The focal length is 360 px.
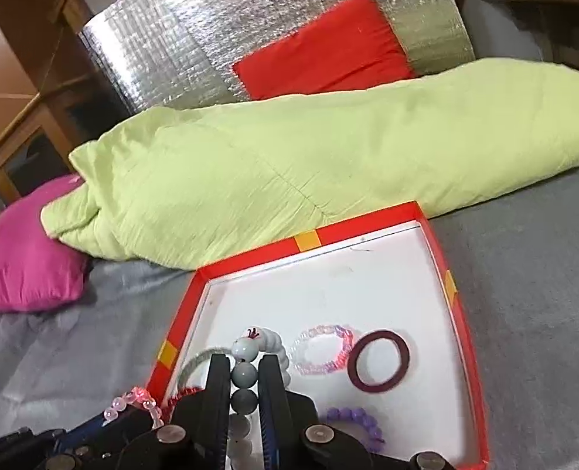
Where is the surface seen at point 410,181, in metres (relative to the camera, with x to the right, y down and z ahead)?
(0.129, -0.058, 0.366)

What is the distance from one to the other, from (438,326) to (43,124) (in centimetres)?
103.8

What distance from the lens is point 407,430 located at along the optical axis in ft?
0.640

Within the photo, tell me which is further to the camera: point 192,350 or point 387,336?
point 192,350

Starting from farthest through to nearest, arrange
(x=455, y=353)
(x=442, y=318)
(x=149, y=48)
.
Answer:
(x=149, y=48), (x=442, y=318), (x=455, y=353)

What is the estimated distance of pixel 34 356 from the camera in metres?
0.512

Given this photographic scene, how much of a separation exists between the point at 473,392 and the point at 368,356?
0.089 meters

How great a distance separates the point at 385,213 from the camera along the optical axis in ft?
1.196

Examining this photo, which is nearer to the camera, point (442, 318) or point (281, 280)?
point (442, 318)

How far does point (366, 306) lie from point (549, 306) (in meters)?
0.159

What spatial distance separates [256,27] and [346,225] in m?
0.727

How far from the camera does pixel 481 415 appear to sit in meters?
0.162

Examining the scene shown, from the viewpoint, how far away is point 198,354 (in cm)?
33.1

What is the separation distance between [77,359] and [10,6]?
1078mm

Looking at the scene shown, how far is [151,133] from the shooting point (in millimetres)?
569

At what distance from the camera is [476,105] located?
34.3cm

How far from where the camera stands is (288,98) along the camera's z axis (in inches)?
19.73

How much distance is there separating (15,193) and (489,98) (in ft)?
4.199

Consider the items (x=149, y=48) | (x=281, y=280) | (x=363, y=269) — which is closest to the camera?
(x=363, y=269)

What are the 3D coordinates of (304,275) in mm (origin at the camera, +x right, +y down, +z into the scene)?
(16, 42, 377)

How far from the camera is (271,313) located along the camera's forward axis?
0.348 m

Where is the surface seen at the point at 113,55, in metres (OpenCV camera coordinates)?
(-0.507, -0.562, 0.901)

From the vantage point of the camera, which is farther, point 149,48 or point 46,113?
point 149,48
